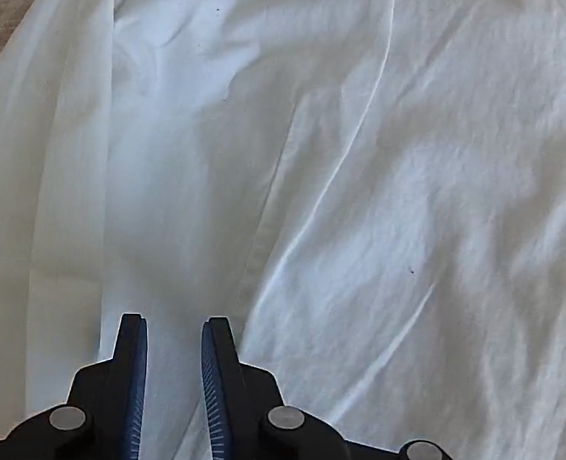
Of the spot at pixel (143,152) and the spot at pixel (304,444), the more distant from the viewpoint is the spot at pixel (143,152).
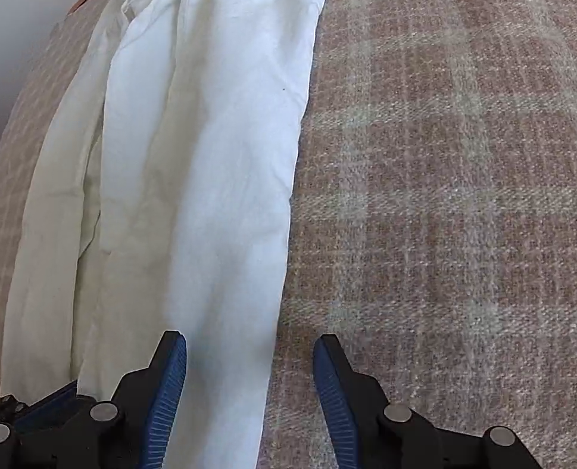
Of the spot at pixel (348,393) and the spot at pixel (297,143), the more distant from the viewpoint is the spot at pixel (297,143).
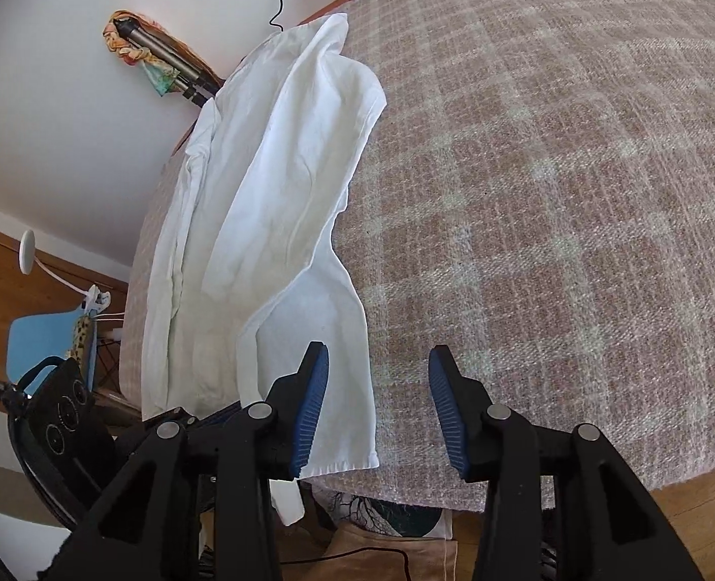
Of the spot at pixel (365,170) and the spot at pixel (475,433), the more distant from the viewpoint is the spot at pixel (365,170).
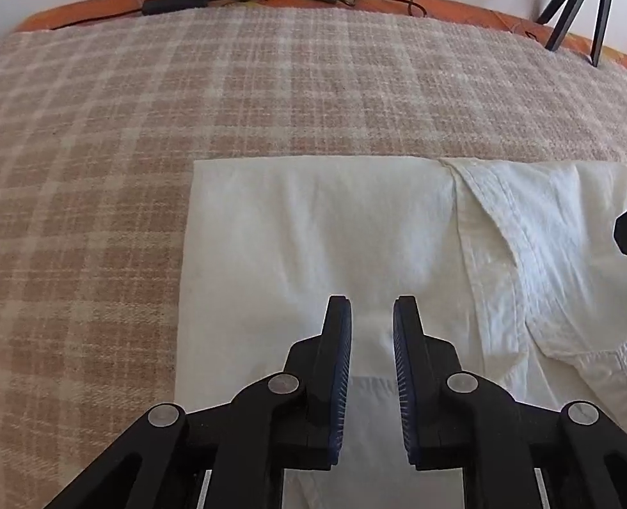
Of the spot at pixel (349,272) and the spot at pixel (407,352), the more distant from the viewpoint is the spot at pixel (349,272).
